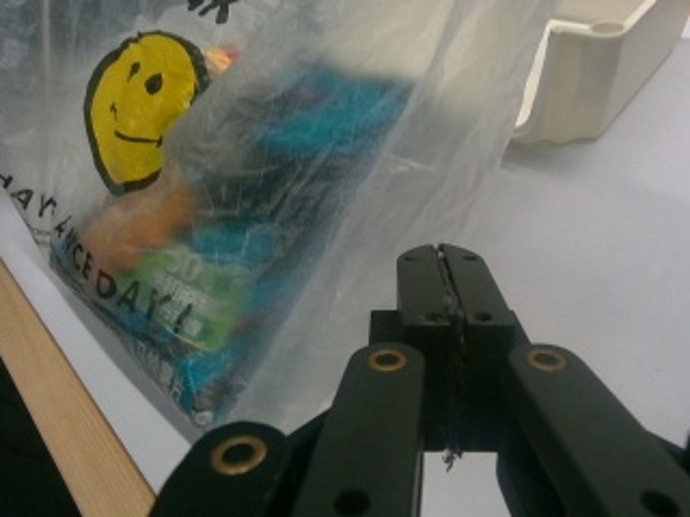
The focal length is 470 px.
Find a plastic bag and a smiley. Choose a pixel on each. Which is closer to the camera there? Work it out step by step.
Plastic bag: at (242, 145), depth ≈ 17.2 cm
Smiley: at (147, 82), depth ≈ 23.1 cm
Comparison: 17.2 < 23.1
Closer to the camera: plastic bag
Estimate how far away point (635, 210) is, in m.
0.261
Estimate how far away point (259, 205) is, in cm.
17.6
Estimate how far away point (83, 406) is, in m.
0.243
